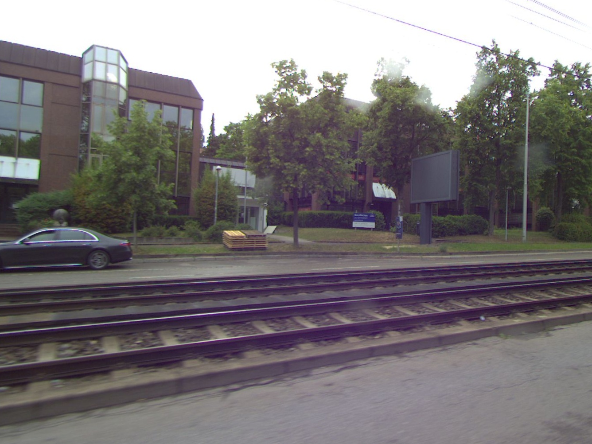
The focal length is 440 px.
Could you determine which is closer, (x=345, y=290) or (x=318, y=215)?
(x=345, y=290)

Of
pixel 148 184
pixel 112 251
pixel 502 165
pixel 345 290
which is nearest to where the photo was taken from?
pixel 345 290

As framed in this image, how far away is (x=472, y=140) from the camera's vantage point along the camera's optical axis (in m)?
32.5

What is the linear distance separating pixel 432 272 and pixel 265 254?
10.5m

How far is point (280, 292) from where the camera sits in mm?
8924

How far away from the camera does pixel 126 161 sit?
62.0 feet

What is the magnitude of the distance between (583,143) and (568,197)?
22.6 ft

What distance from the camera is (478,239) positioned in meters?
27.8

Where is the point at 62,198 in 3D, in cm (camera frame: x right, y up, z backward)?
(-1264, 122, -2470)

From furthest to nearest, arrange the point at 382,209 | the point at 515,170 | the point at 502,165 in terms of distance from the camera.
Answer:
the point at 382,209
the point at 502,165
the point at 515,170

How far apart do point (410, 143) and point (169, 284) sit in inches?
894

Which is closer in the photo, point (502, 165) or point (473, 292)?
point (473, 292)

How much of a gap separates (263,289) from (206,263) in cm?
904

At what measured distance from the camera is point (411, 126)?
28060 mm

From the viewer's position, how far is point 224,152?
45.7 m

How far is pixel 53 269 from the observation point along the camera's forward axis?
1527cm

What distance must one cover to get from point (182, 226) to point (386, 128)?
15.5 m

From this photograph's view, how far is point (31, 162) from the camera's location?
2852 centimetres

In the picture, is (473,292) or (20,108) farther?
(20,108)

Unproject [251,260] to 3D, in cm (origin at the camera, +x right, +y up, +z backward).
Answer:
(-192, -159, -1906)

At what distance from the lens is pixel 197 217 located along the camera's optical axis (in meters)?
31.6

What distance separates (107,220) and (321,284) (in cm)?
1922

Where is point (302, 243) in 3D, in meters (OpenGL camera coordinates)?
(0.39, -1.16, -23.79)
